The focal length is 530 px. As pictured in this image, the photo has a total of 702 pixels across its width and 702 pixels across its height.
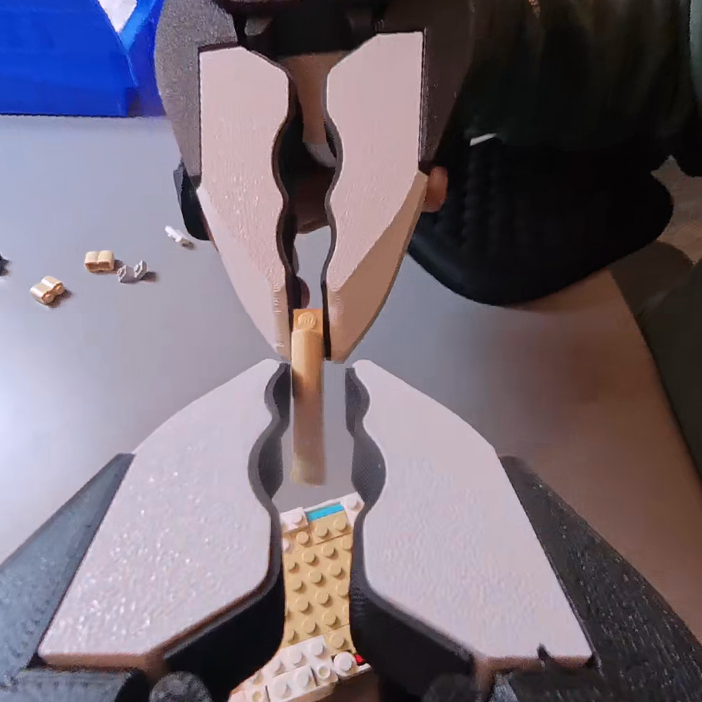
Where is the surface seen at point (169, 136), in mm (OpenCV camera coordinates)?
(-142, -162, 425)

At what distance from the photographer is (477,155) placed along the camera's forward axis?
1.260 feet

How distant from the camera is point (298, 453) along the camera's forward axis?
13.5 centimetres

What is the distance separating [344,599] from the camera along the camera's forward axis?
0.193m

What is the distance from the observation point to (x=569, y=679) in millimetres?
60

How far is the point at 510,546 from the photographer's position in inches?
3.02

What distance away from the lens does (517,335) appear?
0.308 meters

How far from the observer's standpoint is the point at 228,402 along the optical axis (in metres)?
0.108

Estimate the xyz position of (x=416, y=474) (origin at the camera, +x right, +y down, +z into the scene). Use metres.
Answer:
(0.011, 0.022, 0.090)

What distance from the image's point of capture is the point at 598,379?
290 millimetres

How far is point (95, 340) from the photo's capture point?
0.292m

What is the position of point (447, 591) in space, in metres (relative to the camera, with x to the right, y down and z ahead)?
(0.013, 0.033, 0.069)
